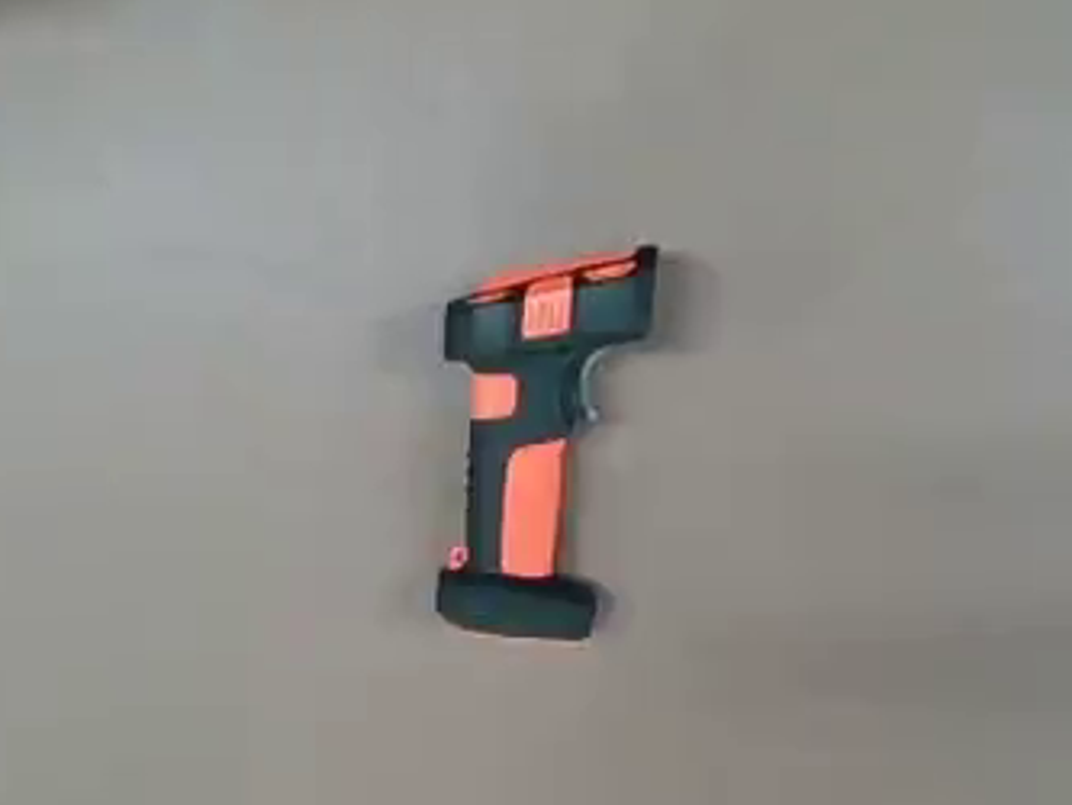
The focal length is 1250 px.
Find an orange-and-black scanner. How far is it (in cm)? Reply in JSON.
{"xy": [532, 330], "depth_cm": 60.7}
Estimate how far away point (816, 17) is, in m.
0.596
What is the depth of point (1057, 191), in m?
0.603
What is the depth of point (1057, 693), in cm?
63.8
